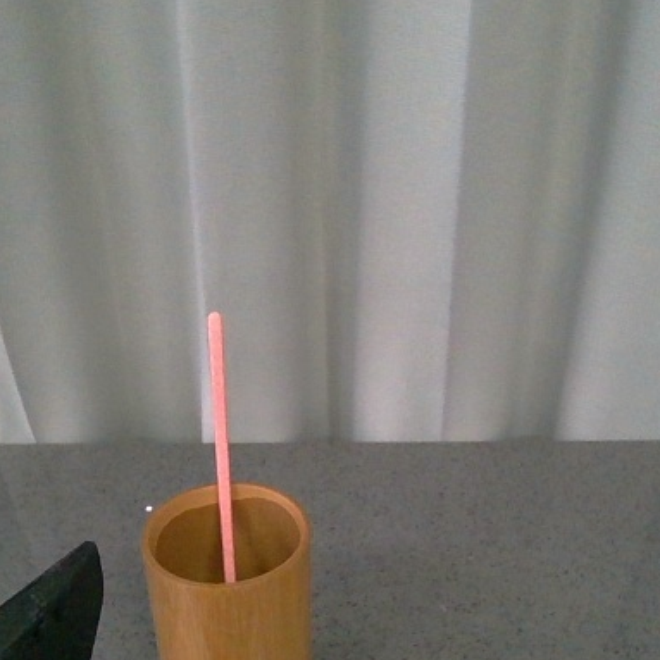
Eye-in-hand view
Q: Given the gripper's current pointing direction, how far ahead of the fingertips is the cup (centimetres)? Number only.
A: 15
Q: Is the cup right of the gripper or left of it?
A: left
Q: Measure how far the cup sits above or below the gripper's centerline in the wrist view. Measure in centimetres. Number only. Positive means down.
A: 19
